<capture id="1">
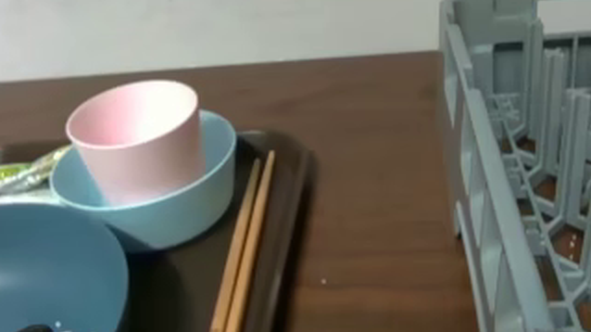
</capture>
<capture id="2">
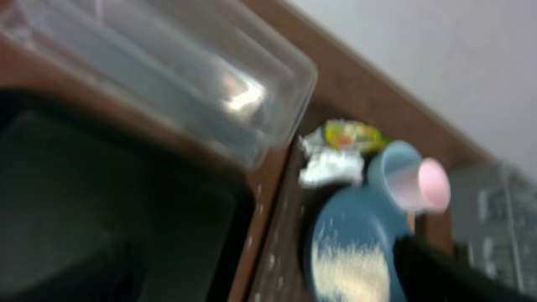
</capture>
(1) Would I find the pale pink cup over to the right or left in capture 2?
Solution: right
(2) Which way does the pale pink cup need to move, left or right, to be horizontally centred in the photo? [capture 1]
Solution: right
